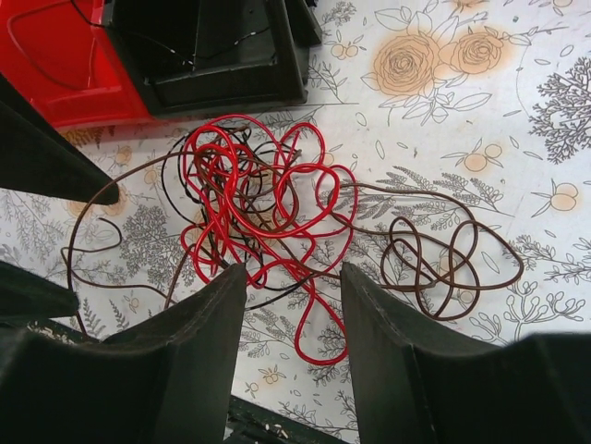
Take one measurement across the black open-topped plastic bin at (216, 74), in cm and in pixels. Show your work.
Physical span ~ 12.3 cm
Edges: (120, 58), (307, 58)
Apparent span = 307 - 120 = 187 px
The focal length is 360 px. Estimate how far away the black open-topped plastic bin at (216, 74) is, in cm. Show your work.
Distance from the camera = focal length * physical span / apparent span = 360 * 12.3 / 187 = 23.7 cm
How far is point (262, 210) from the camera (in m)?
0.25
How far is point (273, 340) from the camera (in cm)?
23.9
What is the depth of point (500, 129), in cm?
20.4
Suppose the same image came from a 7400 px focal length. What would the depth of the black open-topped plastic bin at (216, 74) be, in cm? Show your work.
Distance from the camera = focal length * physical span / apparent span = 7400 * 12.3 / 187 = 486.7 cm
